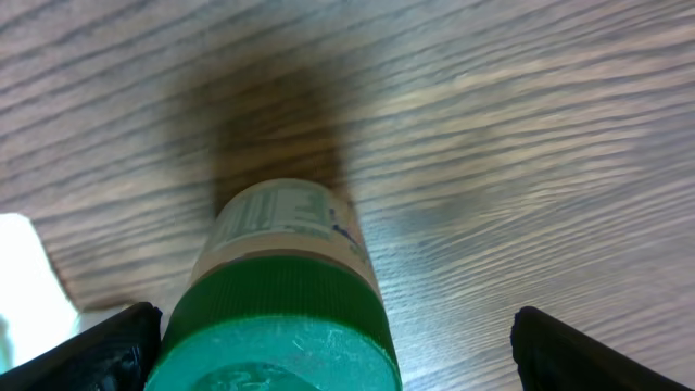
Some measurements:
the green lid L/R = Left.
